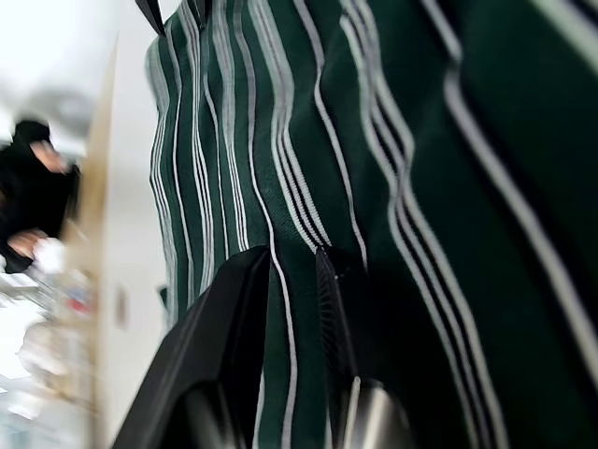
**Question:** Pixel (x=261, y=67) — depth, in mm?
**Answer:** 121 mm

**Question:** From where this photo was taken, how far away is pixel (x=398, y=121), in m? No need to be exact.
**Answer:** 0.07 m

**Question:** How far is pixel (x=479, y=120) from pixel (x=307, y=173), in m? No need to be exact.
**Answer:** 0.05 m

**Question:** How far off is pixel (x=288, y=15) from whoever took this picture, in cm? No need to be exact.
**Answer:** 11 cm

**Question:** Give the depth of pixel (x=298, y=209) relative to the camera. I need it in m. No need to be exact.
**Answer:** 0.10 m

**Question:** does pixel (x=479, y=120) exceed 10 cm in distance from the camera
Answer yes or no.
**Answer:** No

